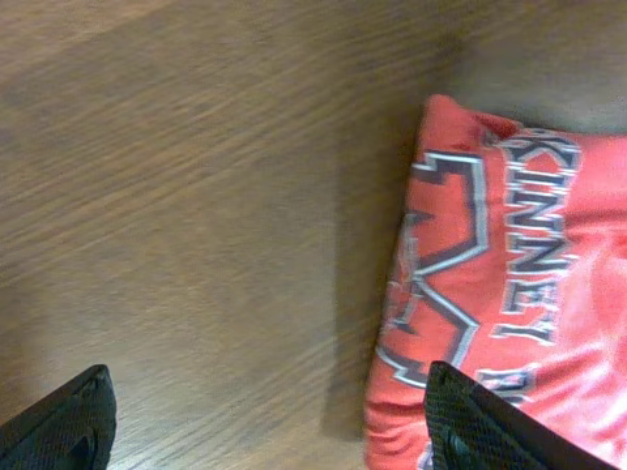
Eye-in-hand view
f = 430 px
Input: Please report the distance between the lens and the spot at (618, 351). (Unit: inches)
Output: Roughly 12.1 in.
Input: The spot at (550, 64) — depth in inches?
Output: Roughly 11.7 in.
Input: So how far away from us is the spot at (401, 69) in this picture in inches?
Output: Roughly 10.8 in.
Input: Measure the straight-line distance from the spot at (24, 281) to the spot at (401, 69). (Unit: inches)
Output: Roughly 10.5 in.
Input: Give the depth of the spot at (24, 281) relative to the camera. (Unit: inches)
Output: Roughly 9.4 in.
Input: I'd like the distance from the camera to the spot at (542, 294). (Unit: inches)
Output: Roughly 10.3 in.
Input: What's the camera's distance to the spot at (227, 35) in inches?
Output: Roughly 9.7 in.
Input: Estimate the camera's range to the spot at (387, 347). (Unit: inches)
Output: Roughly 10.8 in.
